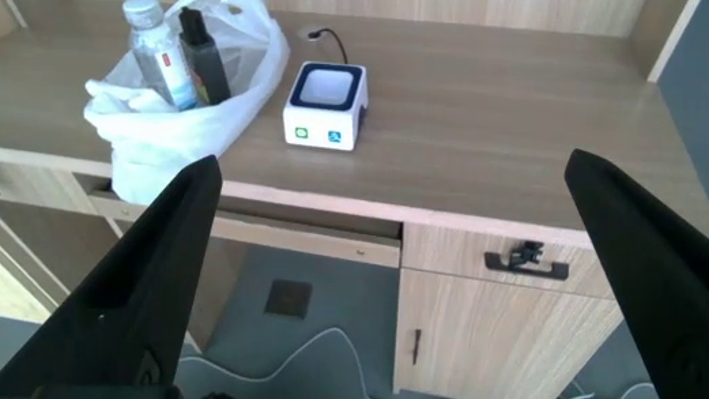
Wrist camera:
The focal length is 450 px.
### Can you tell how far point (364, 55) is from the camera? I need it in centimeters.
76.1 cm.

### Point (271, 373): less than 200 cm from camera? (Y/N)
Y.

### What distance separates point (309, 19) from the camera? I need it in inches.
33.8 in.

